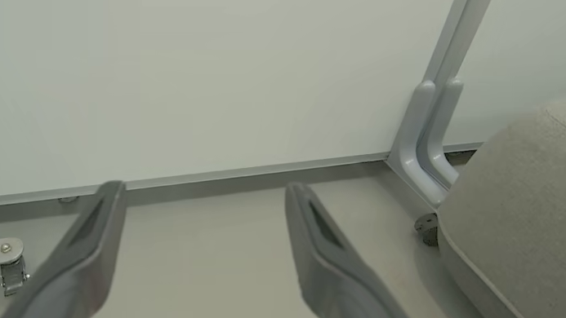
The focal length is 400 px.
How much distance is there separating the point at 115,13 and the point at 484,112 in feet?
2.51

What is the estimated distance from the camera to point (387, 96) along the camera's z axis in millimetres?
785

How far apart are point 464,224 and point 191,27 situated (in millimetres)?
469

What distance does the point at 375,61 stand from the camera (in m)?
0.72

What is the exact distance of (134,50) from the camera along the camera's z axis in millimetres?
533

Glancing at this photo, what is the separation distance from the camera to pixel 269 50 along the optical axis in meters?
0.63

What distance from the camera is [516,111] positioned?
3.180 ft

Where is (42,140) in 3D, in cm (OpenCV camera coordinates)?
(-35.9, -3.0, 54.7)

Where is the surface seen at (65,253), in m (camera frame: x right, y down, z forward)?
(-0.043, 0.019, 0.073)

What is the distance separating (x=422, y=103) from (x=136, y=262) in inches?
23.19

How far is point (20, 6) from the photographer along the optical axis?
438mm

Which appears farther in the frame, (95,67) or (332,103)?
(332,103)

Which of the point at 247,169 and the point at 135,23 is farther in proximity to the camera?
the point at 247,169

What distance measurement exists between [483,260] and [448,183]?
0.28 m

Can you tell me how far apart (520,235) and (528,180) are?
67 mm

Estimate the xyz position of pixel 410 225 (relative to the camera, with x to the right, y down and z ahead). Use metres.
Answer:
(0.236, 0.126, 0.819)

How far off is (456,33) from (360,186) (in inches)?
12.85

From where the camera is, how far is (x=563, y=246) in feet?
1.63

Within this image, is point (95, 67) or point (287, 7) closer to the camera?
point (95, 67)

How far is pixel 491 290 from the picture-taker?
58.4 cm

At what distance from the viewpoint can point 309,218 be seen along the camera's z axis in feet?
0.31

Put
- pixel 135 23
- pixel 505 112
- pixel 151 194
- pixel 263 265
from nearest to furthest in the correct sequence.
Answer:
pixel 135 23, pixel 263 265, pixel 151 194, pixel 505 112

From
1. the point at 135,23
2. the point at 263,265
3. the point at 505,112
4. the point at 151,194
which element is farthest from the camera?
the point at 505,112
